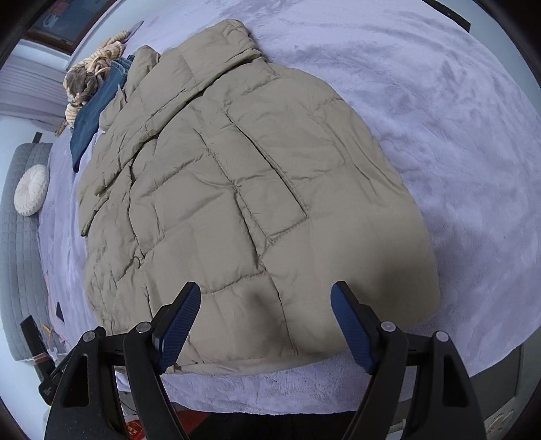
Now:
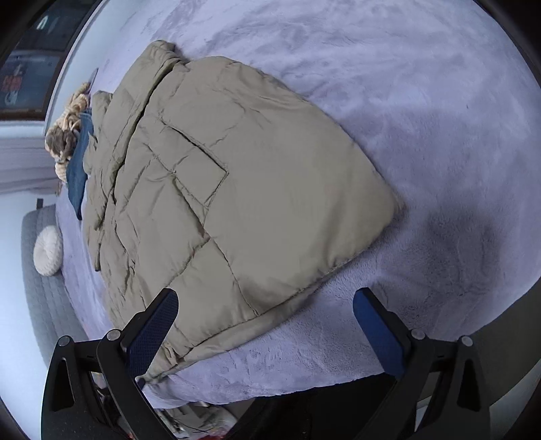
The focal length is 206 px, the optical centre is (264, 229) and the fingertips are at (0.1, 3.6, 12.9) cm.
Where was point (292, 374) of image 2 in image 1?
[303, 402]
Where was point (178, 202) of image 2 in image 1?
[236, 221]
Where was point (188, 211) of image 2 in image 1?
[246, 236]
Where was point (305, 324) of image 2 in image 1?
[329, 365]
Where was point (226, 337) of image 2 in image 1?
[249, 365]
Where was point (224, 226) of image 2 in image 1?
[290, 269]
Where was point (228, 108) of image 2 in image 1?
[324, 147]
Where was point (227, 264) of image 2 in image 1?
[279, 303]
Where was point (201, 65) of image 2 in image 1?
[297, 79]
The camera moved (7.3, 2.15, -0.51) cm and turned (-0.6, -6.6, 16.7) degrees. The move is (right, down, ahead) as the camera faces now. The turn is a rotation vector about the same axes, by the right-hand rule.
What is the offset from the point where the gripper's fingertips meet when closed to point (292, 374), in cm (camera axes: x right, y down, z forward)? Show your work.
In image 1: (303, 402)
Lens distortion: too large to triangulate
Depth by eye ≈ 14.4 cm
Right of the camera ≈ 2.4 cm
Down from the camera ≈ 12.4 cm
Offset = (right, down, depth) - fingertips = (2.4, 12.4, 14.4) - (0.1, 3.6, 12.9) = (2.3, 8.8, 1.5) cm
Would the fingertips close on that exact spot? no
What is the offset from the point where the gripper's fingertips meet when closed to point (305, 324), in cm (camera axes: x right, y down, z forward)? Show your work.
In image 1: (329, 365)
Lens distortion: too large to triangulate
Depth by eye ≈ 13.8 cm
Right of the camera ≈ 3.0 cm
Down from the camera ≈ 6.9 cm
Offset = (right, down, depth) - fingertips = (3.0, 6.9, 13.8) - (0.1, 3.6, 12.9) = (2.9, 3.3, 0.9) cm
Would the fingertips close on that exact spot? no
